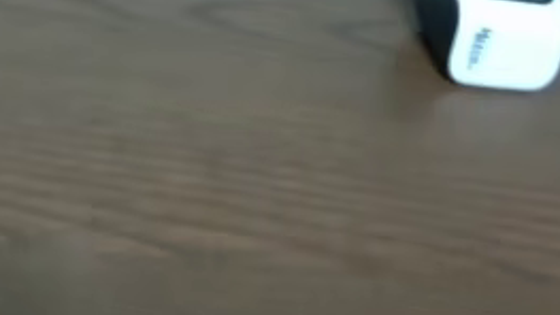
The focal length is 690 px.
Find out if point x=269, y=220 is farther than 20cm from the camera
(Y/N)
Y
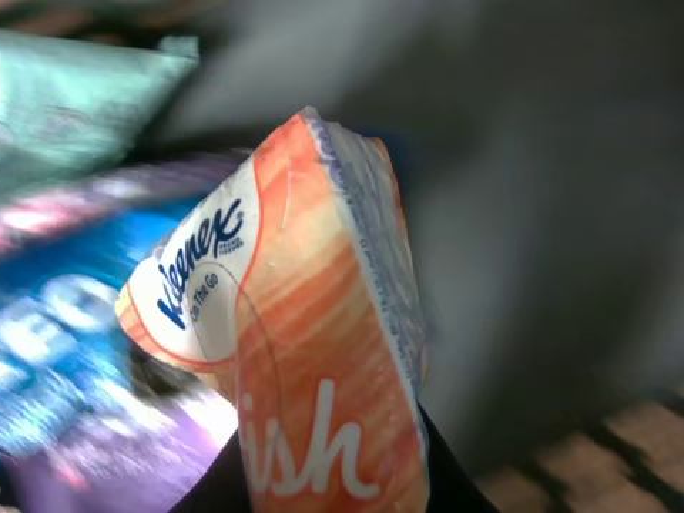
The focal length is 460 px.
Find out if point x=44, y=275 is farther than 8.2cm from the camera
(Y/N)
Y
